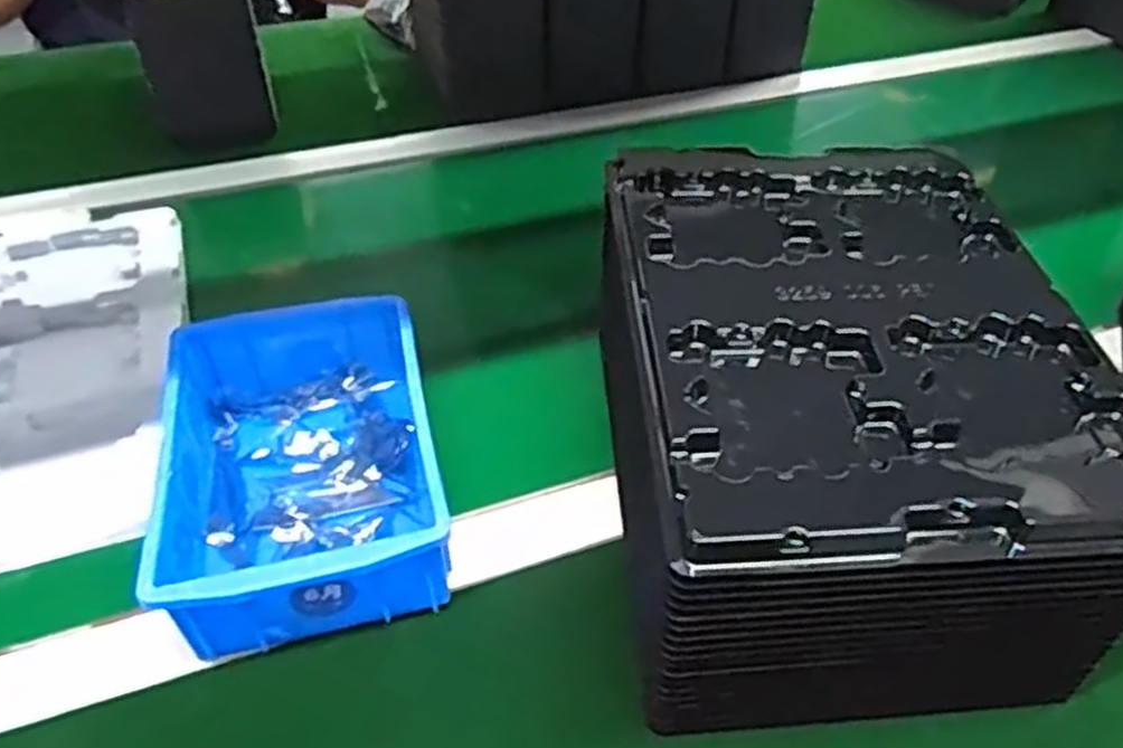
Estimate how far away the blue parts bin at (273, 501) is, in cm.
46.3
